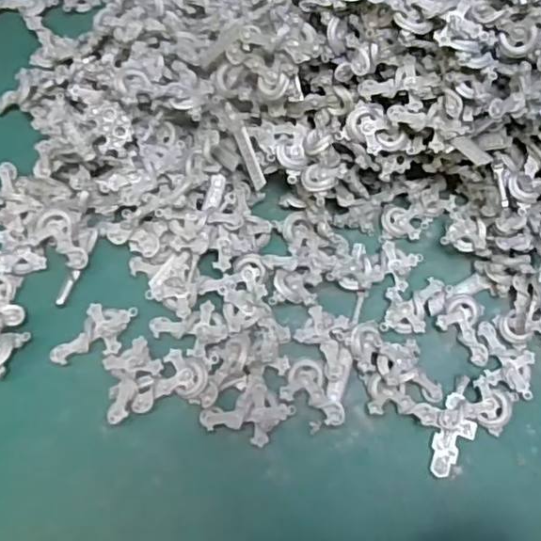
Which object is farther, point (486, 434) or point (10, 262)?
point (10, 262)

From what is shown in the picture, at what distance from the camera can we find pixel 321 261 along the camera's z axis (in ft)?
1.340

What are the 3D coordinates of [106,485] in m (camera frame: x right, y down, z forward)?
(-0.084, 0.113, 0.386)

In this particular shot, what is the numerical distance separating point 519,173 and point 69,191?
0.295 metres

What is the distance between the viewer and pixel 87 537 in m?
0.379

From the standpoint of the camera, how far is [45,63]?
0.483m

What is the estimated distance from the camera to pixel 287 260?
410 mm

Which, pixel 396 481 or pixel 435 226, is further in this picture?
pixel 435 226

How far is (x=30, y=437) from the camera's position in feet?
1.308

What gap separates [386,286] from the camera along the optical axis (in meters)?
0.412

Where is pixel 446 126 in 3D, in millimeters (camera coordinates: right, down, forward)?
(106, -87, 360)

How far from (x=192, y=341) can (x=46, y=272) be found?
0.105 meters

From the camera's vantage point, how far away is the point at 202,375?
1.290 ft

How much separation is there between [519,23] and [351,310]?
0.206 metres

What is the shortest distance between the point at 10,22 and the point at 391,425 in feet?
1.344

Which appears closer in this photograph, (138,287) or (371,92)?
(371,92)

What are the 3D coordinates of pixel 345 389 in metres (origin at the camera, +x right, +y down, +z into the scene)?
(0.048, 0.070, 0.392)

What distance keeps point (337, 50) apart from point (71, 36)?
23.4cm

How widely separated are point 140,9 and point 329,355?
274 millimetres

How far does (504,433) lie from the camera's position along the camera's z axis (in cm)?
37.8

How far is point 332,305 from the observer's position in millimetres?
417
